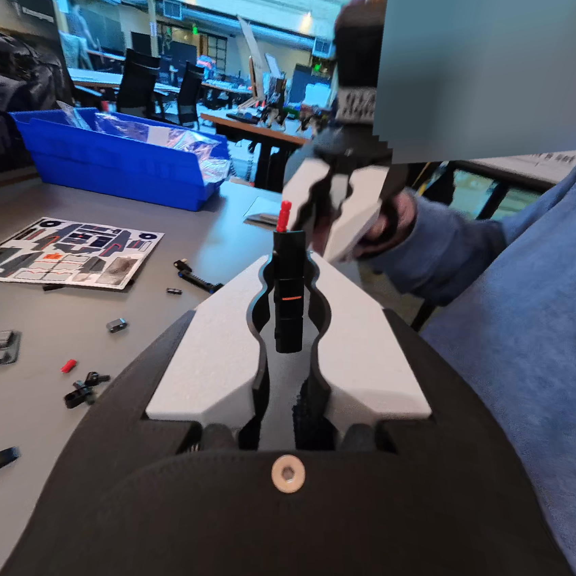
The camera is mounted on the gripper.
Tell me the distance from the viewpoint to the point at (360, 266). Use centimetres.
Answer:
Along the camera's viewing axis, the point at (360, 266) is 211.2 cm out.
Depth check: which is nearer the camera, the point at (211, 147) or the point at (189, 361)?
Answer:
The nearer to the camera, of the point at (211, 147) and the point at (189, 361), is the point at (189, 361).
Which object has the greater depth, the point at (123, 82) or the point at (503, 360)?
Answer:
Depth comparison of the point at (123, 82) and the point at (503, 360): the farther is the point at (123, 82).
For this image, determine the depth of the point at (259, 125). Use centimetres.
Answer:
From the lens, the point at (259, 125) is about 152.0 cm away.
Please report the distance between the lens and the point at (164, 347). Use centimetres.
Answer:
Measured from the camera, the point at (164, 347) is 8.0 cm away.
